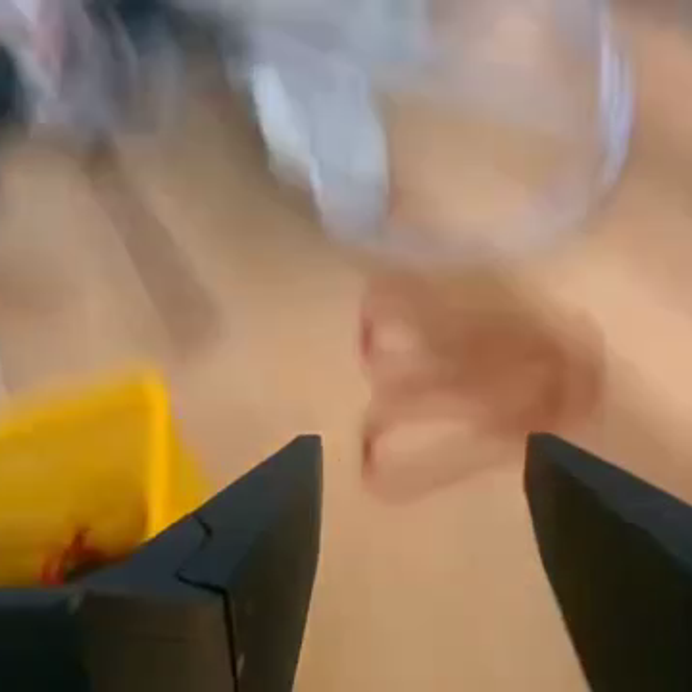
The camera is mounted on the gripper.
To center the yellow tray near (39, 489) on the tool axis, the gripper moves 0.11 meters to the left and 0.05 meters down.
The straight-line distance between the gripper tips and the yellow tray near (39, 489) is 0.14 meters.
